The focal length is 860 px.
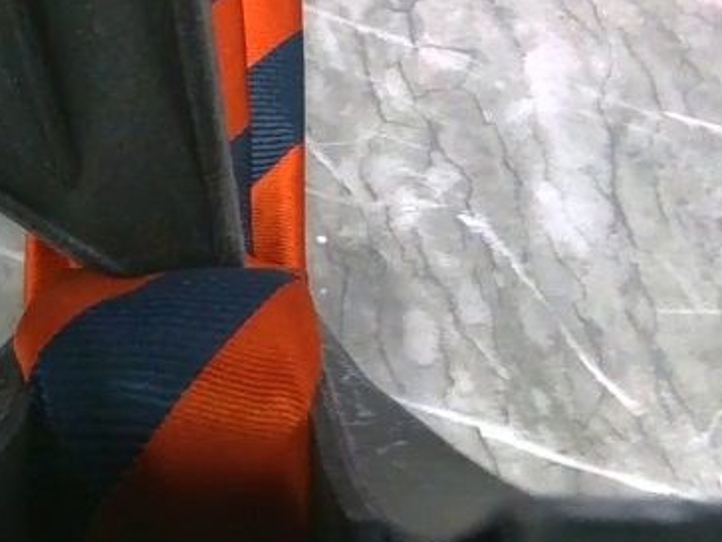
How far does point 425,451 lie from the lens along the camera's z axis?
0.09 metres

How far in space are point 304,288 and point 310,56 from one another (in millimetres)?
79

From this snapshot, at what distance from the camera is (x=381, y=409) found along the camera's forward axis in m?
0.10

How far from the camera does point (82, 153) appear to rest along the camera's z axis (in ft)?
0.36

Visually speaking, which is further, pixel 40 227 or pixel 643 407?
pixel 643 407

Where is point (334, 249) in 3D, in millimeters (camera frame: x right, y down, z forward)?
(-6, -4, 163)

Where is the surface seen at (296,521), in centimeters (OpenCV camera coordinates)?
(-0.8, 2.9, 10.3)

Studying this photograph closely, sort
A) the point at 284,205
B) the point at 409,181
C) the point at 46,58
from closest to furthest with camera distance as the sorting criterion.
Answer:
the point at 46,58 → the point at 284,205 → the point at 409,181

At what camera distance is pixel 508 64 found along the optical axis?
0.606 feet

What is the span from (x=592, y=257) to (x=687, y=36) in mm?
59

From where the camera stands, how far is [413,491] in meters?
0.08

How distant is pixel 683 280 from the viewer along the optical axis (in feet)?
0.56

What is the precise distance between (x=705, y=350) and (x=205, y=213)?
0.10m

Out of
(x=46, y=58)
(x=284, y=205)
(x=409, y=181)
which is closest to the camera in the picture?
(x=46, y=58)

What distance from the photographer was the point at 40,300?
0.11 meters

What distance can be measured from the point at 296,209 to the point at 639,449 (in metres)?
0.07

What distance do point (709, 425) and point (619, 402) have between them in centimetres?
1.6

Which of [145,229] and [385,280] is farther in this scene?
[385,280]

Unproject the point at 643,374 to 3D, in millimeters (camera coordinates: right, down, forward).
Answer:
(49, 18, 164)

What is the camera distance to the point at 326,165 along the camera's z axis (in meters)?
0.17

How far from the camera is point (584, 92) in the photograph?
0.605 feet

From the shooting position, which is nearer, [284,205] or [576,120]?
[284,205]
